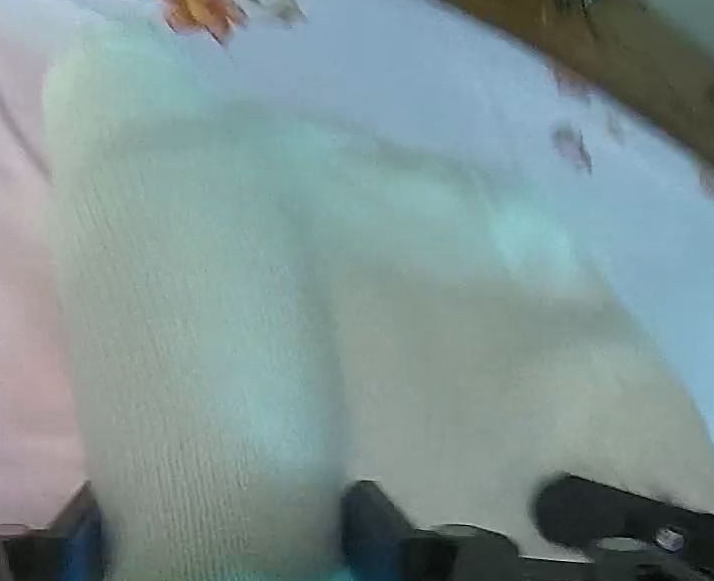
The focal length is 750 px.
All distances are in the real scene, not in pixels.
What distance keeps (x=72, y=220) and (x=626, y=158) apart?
1.142 feet

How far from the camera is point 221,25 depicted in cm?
29.3

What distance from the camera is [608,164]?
0.397 m

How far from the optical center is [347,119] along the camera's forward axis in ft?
0.965

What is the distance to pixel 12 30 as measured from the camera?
22.9 centimetres

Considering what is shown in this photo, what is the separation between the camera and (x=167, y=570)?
0.115m

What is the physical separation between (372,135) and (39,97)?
0.431 ft

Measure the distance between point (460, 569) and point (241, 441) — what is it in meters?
0.047

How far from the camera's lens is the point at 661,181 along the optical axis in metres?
0.426

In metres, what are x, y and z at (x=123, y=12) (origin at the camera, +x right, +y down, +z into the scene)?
(-0.086, -0.108, 0.265)

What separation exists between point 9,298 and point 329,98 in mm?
165

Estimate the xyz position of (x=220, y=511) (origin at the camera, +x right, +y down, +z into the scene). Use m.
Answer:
(-0.022, 0.036, 0.118)

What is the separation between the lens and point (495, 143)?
34.2 centimetres

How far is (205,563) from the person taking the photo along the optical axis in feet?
0.377

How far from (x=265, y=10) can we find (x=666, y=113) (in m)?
0.615

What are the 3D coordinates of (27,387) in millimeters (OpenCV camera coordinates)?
(-76, 23, 163)

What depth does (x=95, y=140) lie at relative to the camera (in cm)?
16.9
